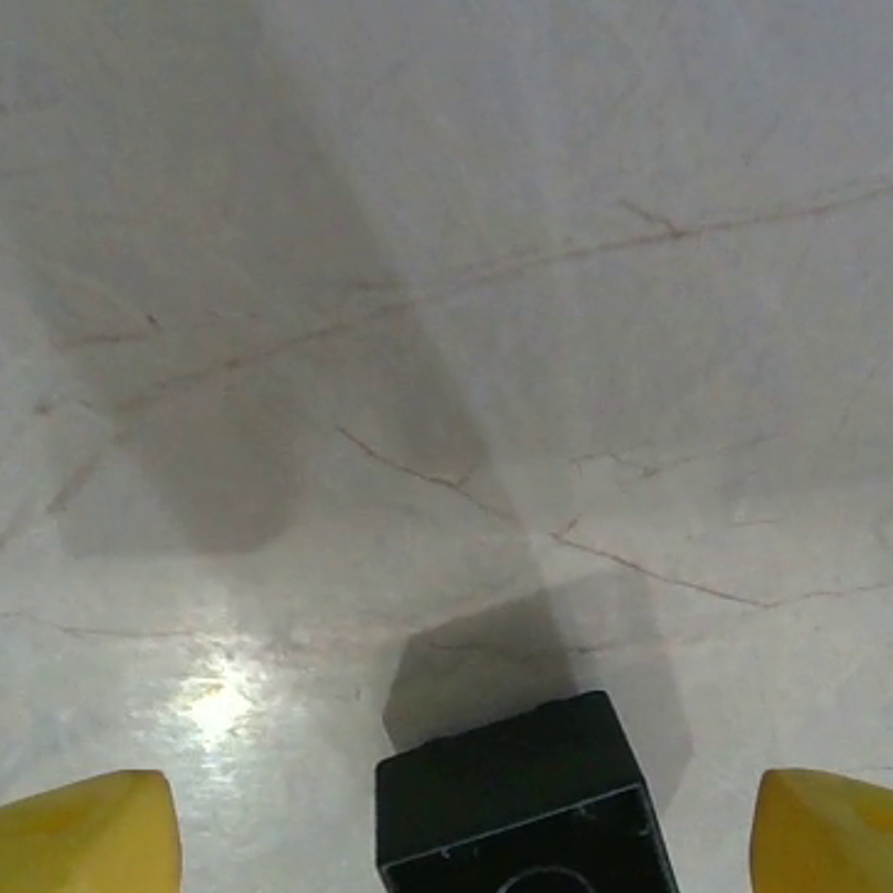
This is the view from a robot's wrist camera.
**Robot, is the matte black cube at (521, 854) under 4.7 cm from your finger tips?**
yes

